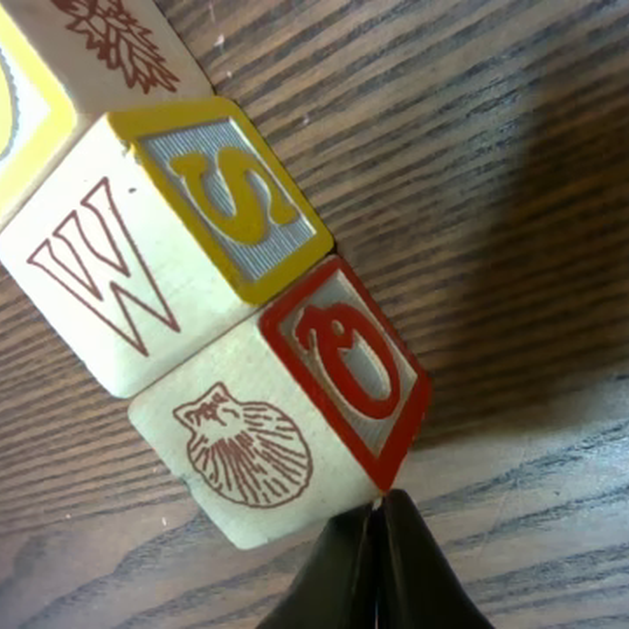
**Question:** If the arm reached for the image centre instead of the yellow-faced cube seen at (166,229), which way would it need to shift to reach the yellow-faced cube seen at (166,229), left or right?
**Answer:** left

**Question:** If the camera image is displayed rotated a half-turn, which side, left or right, would the pale block seen at (280,421) be on relative to the yellow-faced cube seen at (166,229)?
**Answer:** left

